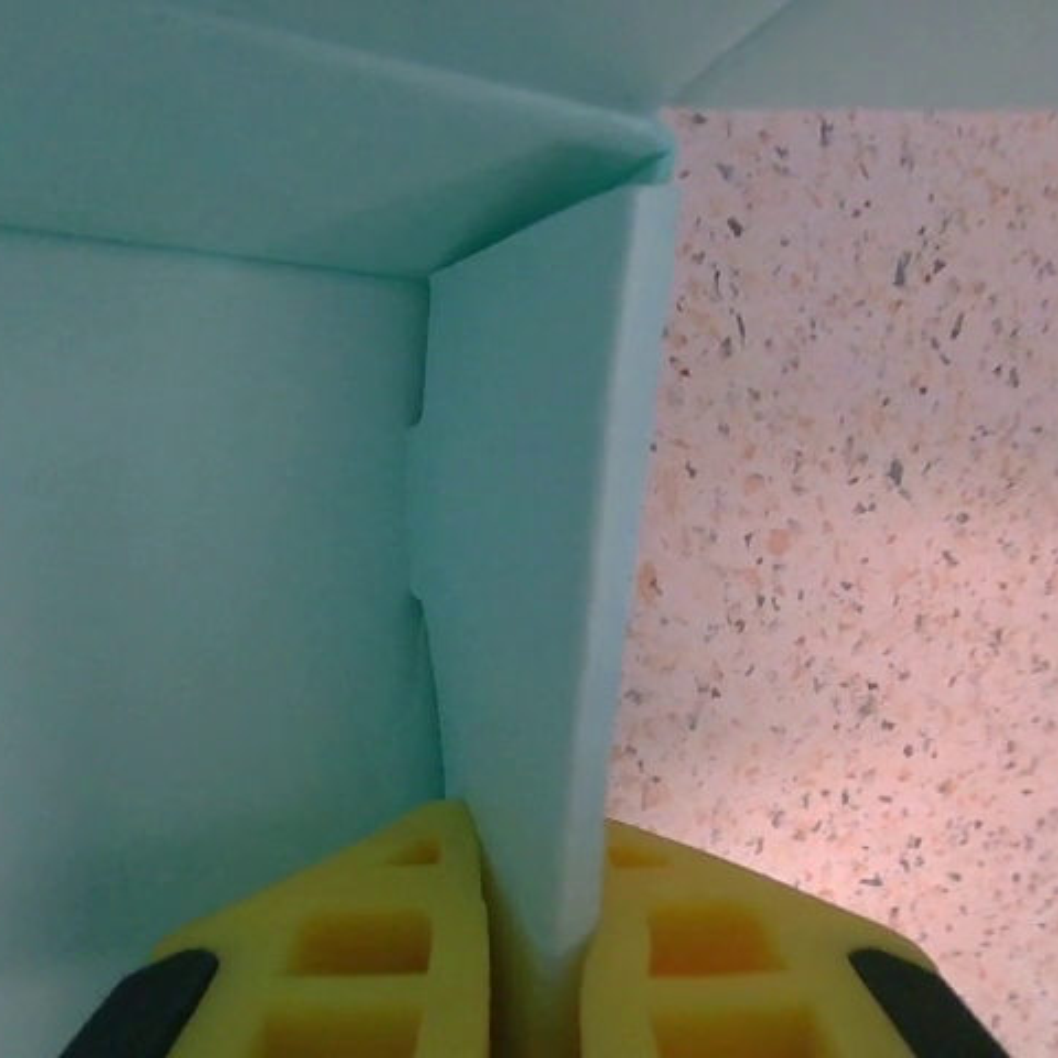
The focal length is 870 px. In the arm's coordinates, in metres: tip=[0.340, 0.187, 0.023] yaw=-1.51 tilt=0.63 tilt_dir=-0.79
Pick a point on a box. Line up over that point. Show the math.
Box: pixel (525, 640)
Going straight down, the gripper lands at: (467, 809)
Offset right in the image ≈ -0.009 m (as if seen from straight overhead; perspective puts the point's pixel right of the landing spot)
Offset up in the image ≈ 0.027 m
Image right, in the arm's axes = (cos(yaw), sin(yaw)) = (cos(-1.51), sin(-1.51)) = (0.061, -0.998)
Image up, in the arm's axes = (-sin(yaw), cos(yaw)) = (0.998, 0.061)
Move = offset right × image right + offset up × image up = -0.009 × (0.061, -0.998) + 0.027 × (0.998, 0.061) = (0.026, 0.011) m
Target = tip + move = (0.340, 0.187) + (0.026, 0.011) = (0.366, 0.198) m
Length of the move = √(0.026² + 0.011²) = 0.028 m
Already lined up (within 0.02 m)? 0.028 ≥ 0.02, so no
